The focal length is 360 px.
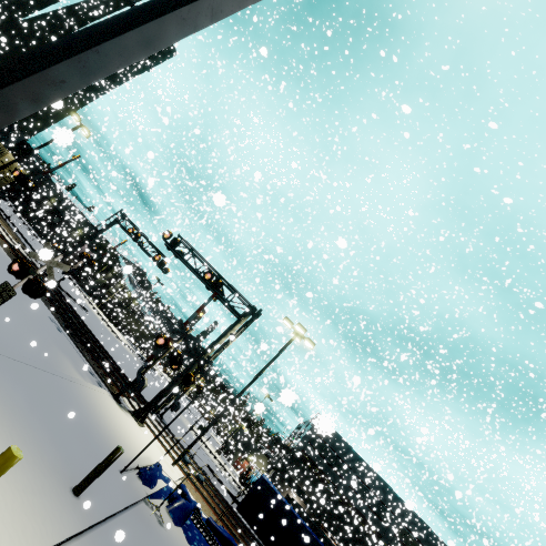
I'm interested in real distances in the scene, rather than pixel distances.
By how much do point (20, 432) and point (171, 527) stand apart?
285 inches

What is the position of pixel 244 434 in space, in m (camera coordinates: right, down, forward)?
(-5.13, 27.21, 63.52)

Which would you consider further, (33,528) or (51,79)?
(33,528)

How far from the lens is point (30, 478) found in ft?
22.1

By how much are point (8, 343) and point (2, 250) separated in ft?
48.7

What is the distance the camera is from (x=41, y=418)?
8.97 meters

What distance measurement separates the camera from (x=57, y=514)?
6.72 meters

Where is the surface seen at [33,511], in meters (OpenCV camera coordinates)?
(-4.06, 3.96, 6.18)

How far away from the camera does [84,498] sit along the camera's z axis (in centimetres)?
809

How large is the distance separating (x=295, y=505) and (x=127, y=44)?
3363cm

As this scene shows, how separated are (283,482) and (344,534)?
1037cm

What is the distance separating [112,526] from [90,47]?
1040 centimetres

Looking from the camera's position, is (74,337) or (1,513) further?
(74,337)

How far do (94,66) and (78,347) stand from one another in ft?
74.4

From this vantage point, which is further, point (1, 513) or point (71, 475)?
point (71, 475)

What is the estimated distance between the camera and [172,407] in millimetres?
28635

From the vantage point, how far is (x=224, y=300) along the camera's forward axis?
2198cm

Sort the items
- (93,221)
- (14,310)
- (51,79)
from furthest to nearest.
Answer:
(93,221) → (14,310) → (51,79)

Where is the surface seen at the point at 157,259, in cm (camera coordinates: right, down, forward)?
(-1089, -148, 3255)

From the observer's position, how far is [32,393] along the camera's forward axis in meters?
9.60

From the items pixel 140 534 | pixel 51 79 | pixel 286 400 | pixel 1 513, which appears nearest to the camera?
pixel 51 79

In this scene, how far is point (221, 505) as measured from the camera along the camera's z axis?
75.4ft

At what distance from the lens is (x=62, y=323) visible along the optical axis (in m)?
21.8
